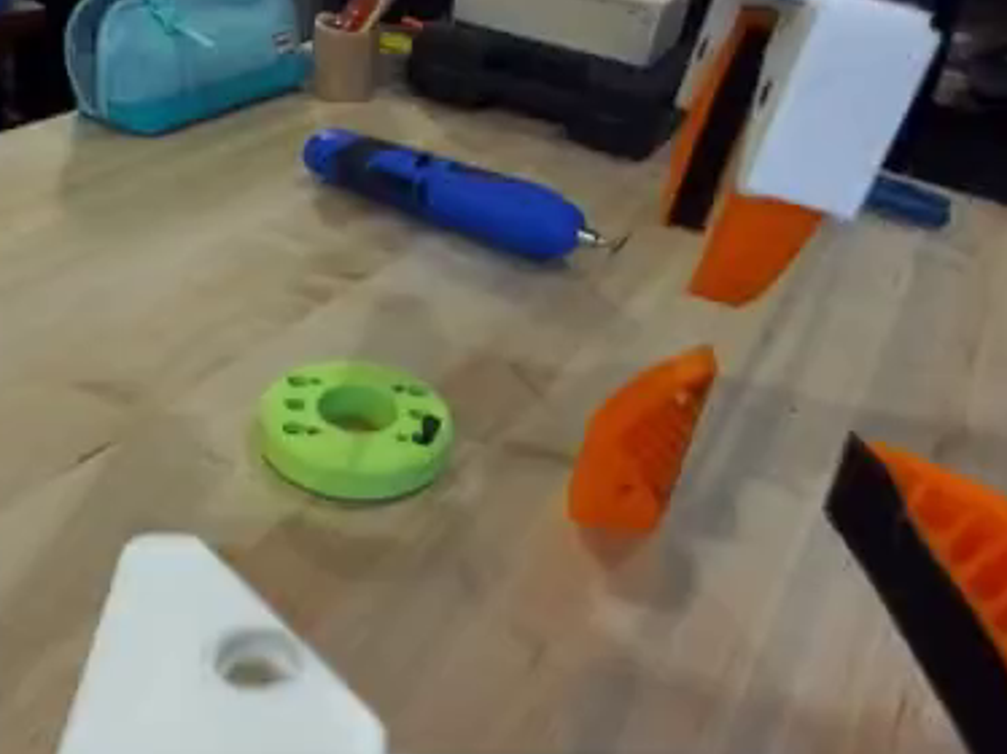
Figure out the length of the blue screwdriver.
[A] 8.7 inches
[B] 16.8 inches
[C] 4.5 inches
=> [A]
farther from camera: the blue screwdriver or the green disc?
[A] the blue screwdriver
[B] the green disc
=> [A]
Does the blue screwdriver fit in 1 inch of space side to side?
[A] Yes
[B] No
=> [B]
